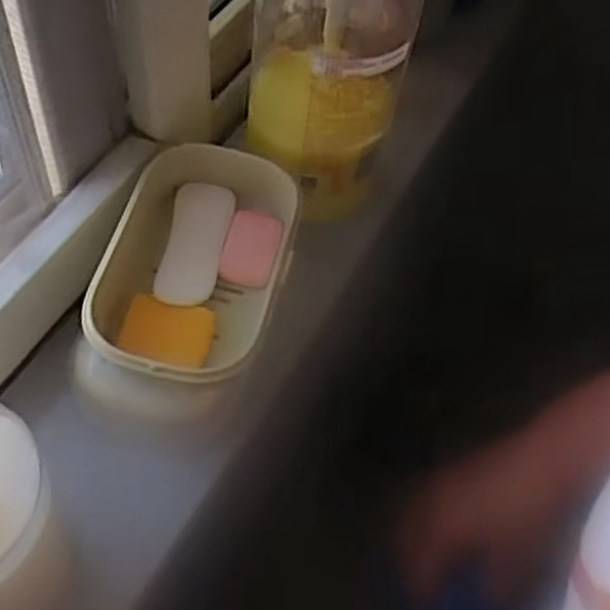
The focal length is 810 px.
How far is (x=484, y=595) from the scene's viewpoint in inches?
18.98

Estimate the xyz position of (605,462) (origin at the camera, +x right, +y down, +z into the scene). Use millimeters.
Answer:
(167, 86, 463)

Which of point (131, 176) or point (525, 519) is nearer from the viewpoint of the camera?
point (131, 176)

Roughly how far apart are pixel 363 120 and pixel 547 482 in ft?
0.755

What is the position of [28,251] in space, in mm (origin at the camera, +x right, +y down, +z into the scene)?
(-139, -27, 402)

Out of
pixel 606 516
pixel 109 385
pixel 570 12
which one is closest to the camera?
pixel 606 516

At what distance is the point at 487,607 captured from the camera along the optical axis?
18.95 inches

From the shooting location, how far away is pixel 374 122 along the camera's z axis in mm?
438

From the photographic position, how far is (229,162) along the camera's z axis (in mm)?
446

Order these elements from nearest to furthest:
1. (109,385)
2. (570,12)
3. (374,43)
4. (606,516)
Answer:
(606,516) → (109,385) → (374,43) → (570,12)

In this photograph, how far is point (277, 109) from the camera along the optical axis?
0.469 m

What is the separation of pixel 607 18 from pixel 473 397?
0.516m

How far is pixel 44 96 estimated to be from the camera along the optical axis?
371 mm

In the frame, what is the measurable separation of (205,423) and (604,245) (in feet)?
2.065

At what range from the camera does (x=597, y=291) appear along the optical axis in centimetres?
93.6

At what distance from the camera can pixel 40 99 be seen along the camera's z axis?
0.371 meters

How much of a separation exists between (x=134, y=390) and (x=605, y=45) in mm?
520

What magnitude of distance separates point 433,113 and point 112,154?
0.264 metres

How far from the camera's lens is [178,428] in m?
0.409

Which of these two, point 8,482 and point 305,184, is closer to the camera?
point 8,482

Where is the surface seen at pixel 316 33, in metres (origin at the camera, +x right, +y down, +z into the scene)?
(0.007, -0.165, 0.474)

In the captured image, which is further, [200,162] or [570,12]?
[570,12]

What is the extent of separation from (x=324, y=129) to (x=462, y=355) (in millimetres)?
620
